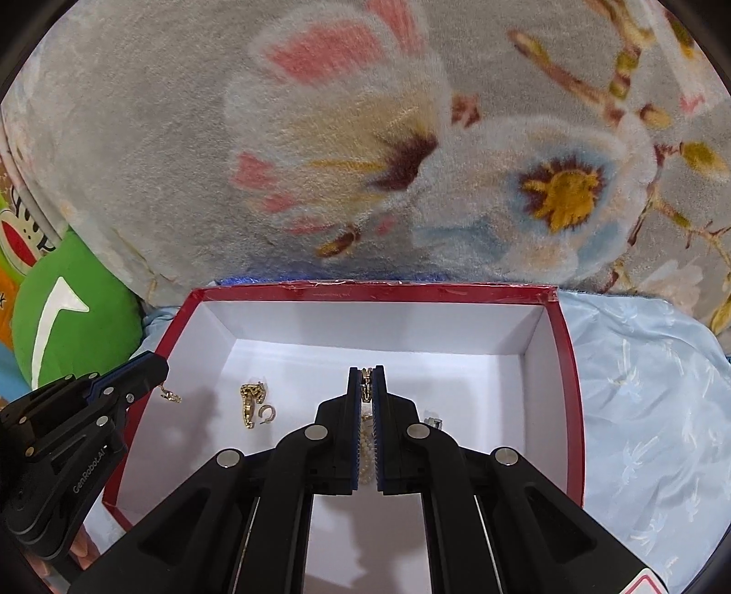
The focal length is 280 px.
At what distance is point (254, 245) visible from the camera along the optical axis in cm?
26.9

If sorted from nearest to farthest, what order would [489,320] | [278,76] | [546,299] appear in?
[278,76], [546,299], [489,320]

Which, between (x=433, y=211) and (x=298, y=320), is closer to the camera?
(x=433, y=211)

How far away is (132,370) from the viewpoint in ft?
0.371

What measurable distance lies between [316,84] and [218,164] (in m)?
0.107

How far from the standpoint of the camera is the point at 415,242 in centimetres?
23.9

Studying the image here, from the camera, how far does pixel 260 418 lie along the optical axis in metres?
0.242

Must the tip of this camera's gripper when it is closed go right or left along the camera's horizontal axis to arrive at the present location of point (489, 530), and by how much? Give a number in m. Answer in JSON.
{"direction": "right", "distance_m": 0.031}

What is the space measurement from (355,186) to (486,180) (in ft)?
0.311

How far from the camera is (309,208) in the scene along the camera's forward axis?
216 millimetres

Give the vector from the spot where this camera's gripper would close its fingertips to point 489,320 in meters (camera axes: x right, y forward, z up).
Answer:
(0.089, 0.067, 0.026)

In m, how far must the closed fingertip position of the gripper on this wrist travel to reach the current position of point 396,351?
0.129

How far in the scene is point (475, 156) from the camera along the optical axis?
0.519 feet

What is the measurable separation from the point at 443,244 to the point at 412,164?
0.084 meters

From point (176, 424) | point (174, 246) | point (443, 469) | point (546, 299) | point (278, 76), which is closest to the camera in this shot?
point (443, 469)

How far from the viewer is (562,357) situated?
13.8cm

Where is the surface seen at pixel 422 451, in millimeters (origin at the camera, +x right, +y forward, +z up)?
(15, 71, -40)

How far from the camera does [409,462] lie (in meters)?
0.070

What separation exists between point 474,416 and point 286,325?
7.34 inches

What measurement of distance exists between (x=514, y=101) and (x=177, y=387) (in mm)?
360

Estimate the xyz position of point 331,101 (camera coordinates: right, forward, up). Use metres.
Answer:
(-0.022, 0.137, 0.124)

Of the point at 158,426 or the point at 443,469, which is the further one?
the point at 158,426

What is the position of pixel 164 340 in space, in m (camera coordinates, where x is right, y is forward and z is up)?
(-0.194, 0.219, -0.032)

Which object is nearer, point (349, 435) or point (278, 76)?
point (349, 435)

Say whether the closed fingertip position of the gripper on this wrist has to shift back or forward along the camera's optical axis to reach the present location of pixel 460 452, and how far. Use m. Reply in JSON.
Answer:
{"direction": "back", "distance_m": 0.061}

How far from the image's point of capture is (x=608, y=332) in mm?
188
